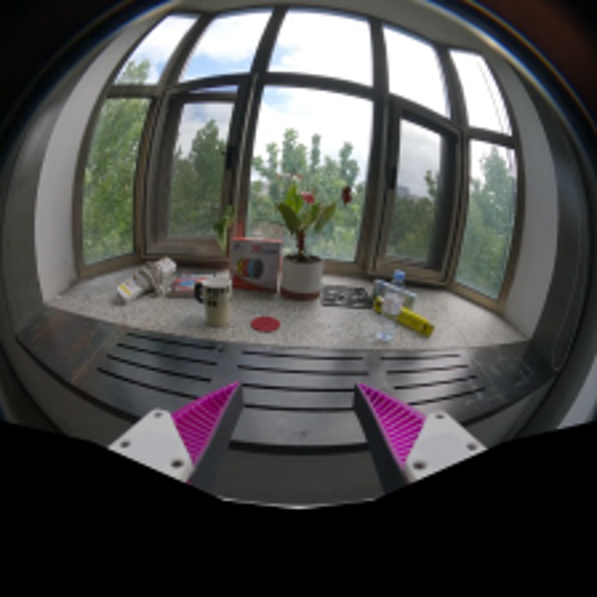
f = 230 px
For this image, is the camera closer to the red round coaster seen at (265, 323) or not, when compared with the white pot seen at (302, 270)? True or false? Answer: True
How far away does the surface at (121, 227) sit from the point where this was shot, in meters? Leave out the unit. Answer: 1.008
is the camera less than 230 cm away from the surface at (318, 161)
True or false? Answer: True
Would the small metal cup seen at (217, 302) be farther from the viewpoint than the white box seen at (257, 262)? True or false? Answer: False
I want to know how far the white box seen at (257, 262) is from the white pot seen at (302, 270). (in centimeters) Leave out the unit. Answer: 19.6
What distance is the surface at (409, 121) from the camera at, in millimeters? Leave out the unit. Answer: 940
